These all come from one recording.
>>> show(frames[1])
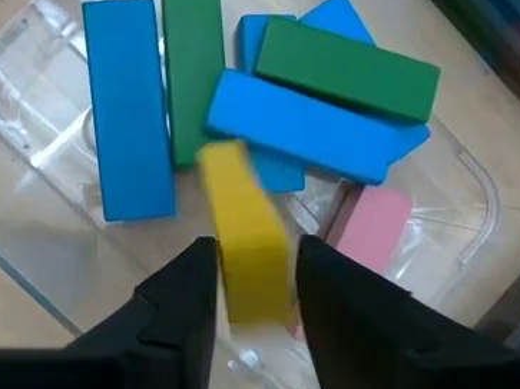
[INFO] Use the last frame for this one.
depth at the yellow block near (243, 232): 0.097 meters
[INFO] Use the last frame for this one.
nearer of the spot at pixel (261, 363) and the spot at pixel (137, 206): the spot at pixel (137, 206)
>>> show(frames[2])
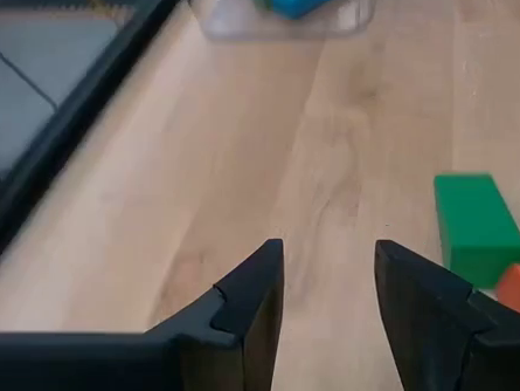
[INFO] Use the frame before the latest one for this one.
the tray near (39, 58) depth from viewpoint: 0.190 meters
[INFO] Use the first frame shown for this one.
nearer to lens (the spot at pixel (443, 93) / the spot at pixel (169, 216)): the spot at pixel (169, 216)
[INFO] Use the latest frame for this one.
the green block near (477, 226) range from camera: 0.158 meters
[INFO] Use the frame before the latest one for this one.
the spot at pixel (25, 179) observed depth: 0.192 meters
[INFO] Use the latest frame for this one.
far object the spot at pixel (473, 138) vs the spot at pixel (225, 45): the spot at pixel (225, 45)
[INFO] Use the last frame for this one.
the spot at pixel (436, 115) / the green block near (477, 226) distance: 0.091 meters
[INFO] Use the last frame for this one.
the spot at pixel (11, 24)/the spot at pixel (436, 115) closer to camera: the spot at pixel (436, 115)
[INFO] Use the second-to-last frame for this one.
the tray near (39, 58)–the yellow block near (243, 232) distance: 0.147 meters
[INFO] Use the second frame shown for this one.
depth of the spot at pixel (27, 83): 2.048 meters
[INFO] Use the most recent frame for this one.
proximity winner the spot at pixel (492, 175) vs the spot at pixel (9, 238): the spot at pixel (492, 175)
